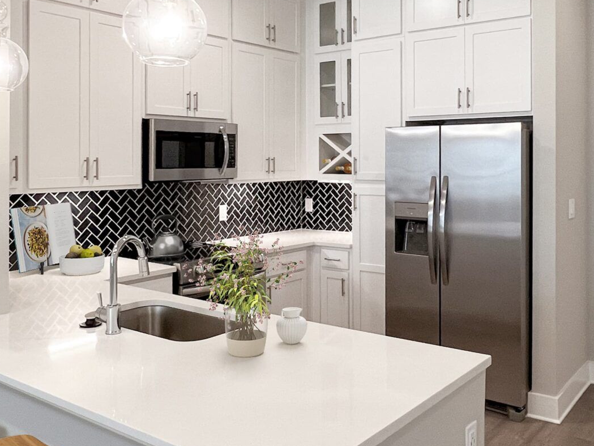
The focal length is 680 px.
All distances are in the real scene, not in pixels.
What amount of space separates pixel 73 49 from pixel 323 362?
7.86 feet

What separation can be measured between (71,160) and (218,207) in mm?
1340

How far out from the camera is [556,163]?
366 cm

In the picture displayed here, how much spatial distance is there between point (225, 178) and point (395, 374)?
2.72m

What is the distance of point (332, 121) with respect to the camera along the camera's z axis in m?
5.05

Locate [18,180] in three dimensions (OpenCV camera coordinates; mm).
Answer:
(-1393, -236, 3483)

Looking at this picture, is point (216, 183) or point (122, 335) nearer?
point (122, 335)

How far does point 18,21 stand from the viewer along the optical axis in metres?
3.31

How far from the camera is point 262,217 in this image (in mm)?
5285

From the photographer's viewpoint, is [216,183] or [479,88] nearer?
[479,88]

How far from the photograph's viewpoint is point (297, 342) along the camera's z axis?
2.29 metres

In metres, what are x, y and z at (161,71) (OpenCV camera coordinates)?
(-0.83, -0.94, 4.07)

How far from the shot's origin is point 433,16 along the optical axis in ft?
13.3

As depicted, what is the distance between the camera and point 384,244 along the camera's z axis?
4459mm

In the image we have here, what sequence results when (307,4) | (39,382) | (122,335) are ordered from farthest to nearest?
1. (307,4)
2. (122,335)
3. (39,382)

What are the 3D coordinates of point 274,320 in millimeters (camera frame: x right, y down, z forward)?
(-72, 313, 2401)

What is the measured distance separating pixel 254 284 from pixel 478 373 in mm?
727

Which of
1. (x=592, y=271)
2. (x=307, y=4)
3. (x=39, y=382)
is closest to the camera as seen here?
(x=39, y=382)

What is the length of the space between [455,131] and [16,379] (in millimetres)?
2632

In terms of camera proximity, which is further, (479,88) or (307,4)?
(307,4)

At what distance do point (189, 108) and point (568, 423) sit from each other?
9.30 ft

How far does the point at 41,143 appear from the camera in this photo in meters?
3.53

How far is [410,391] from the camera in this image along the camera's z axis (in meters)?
1.85
